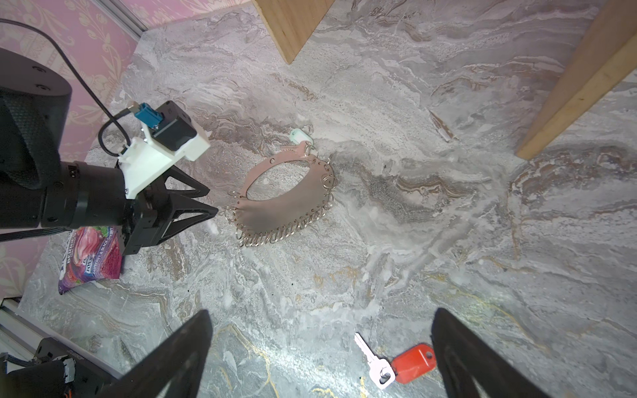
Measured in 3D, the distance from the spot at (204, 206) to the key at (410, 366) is 292 mm.
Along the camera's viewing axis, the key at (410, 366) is 230 mm out.
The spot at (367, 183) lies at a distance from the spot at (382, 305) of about 142 mm.
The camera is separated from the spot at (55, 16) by 539 mm.
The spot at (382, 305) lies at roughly 257 mm from the camera.
